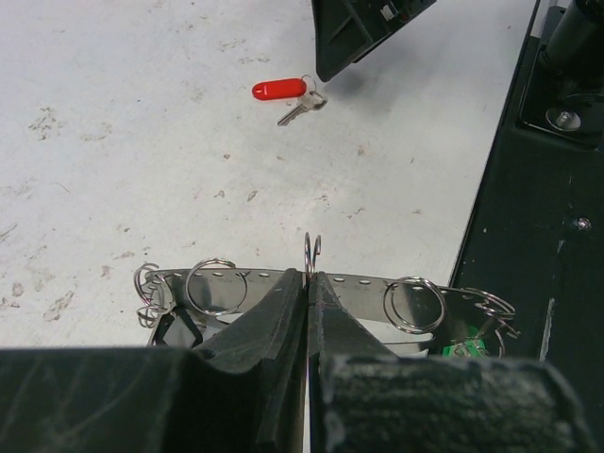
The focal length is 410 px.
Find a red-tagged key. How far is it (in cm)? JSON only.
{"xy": [286, 89], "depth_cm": 36.5}
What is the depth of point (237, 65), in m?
0.39
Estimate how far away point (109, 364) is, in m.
0.03
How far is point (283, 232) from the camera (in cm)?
29.5
